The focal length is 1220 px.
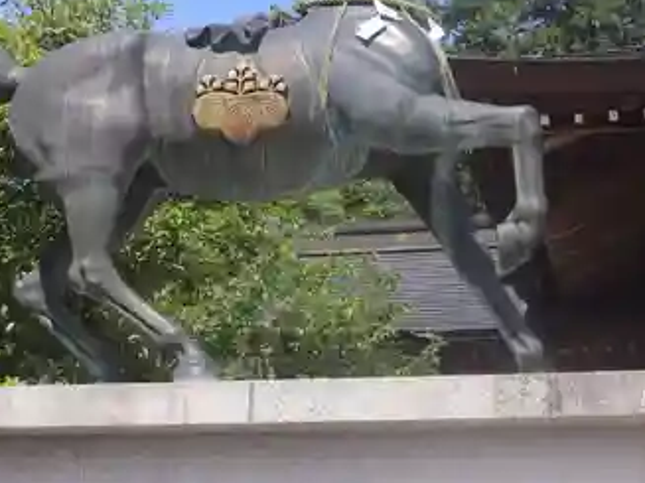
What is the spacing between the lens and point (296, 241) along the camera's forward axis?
34.7 feet

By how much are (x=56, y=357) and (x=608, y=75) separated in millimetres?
4352

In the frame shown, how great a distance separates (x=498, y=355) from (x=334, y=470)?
729 centimetres

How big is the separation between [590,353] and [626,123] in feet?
10.6

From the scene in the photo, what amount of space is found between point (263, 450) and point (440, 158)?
115 cm

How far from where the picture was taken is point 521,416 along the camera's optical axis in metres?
3.61

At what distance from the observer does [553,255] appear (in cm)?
925

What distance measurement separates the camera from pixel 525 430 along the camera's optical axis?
3709 mm

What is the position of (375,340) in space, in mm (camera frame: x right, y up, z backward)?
(400, -734, -9129)

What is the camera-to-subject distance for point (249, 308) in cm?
859

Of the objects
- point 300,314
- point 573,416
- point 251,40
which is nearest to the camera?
point 573,416

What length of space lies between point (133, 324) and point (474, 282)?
48.3 inches

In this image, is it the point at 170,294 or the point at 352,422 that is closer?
the point at 352,422

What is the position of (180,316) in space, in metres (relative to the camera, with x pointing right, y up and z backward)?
(-0.98, -0.51, -8.53)

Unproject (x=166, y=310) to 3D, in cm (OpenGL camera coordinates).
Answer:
(-110, -48, -873)

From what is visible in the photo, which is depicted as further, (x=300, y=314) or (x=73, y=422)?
(x=300, y=314)

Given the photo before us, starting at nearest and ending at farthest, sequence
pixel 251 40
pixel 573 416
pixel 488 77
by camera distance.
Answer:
pixel 573 416 < pixel 251 40 < pixel 488 77

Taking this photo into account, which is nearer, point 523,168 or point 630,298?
point 523,168

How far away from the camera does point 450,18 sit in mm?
26327

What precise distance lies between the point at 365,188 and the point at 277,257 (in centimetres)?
959

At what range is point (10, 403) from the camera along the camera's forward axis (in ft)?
13.6

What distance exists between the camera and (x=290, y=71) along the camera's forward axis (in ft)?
13.9

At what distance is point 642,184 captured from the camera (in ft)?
26.3
